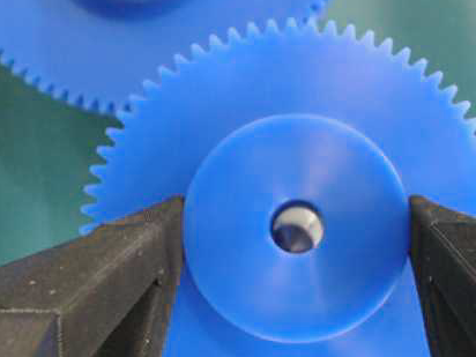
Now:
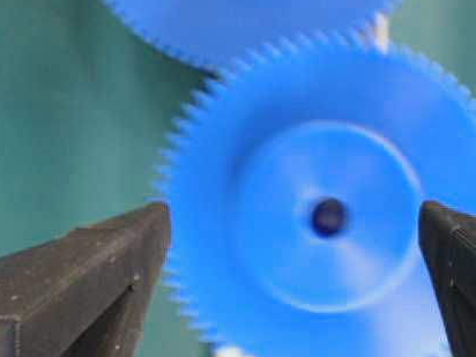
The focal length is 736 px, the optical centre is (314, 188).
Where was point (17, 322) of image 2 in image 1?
on the gripper
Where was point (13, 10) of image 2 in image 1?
out of view
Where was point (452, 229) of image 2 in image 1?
on the gripper
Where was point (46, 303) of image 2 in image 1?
on the gripper
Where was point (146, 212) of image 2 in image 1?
on the gripper
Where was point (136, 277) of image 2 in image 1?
on the gripper
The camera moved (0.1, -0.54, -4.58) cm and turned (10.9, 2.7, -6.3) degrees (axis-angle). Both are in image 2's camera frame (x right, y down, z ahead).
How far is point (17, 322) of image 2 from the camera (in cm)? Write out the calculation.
Same point in image 1: it moves with the camera, so can't triangulate
Depth ~ 9.6 cm
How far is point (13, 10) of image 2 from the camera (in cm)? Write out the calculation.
Same point in image 1: out of view, so can't triangulate
Depth ~ 26.3 cm
